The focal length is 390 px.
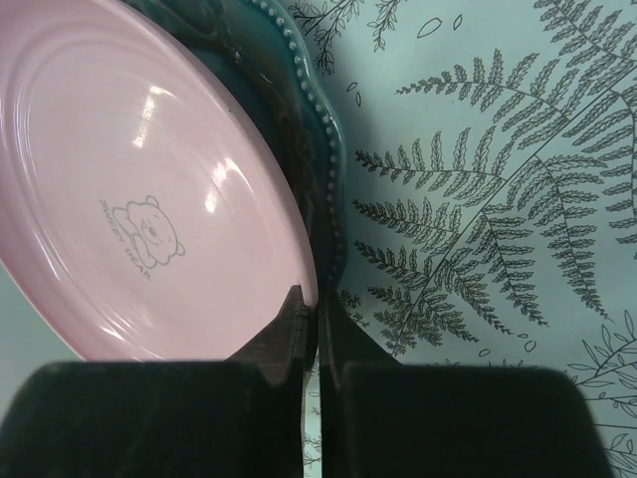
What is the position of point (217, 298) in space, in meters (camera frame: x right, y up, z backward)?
(-0.046, -0.025, -0.176)

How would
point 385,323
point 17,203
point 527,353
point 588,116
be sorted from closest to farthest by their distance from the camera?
1. point 588,116
2. point 527,353
3. point 385,323
4. point 17,203

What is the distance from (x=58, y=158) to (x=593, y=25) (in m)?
0.213

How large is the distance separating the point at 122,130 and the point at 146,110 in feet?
0.068

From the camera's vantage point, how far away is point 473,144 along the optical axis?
0.434 ft

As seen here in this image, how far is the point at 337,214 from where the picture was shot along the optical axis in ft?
0.460

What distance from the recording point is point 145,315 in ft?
0.682

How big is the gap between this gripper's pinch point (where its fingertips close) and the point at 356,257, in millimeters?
30

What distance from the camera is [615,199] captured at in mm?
115

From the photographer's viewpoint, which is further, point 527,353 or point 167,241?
point 167,241

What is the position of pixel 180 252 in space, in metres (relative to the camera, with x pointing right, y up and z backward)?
(-0.062, -0.004, -0.175)

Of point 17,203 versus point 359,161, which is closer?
point 359,161

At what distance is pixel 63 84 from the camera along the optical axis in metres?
0.155

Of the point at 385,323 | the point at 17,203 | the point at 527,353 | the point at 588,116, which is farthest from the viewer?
the point at 17,203

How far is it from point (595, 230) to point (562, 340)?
40 mm

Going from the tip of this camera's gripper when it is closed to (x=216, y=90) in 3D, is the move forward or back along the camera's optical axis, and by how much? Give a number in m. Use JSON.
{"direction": "back", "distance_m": 0.045}

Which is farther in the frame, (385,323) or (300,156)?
(385,323)

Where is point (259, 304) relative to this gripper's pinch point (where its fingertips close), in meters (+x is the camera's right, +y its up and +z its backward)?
(-0.023, -0.006, -0.013)

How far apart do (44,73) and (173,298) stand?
10.9 centimetres

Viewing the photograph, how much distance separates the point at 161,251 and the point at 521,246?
150 millimetres

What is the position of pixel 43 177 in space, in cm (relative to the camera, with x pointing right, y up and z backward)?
(-13.7, 3.3, -19.2)

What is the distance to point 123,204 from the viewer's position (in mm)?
179

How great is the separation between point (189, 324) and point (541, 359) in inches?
6.06

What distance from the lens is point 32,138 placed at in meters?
0.180

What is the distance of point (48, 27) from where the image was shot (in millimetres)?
137

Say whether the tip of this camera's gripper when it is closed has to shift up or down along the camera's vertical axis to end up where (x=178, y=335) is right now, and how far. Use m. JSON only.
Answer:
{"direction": "down", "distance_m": 0.028}

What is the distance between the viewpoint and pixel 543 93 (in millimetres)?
117
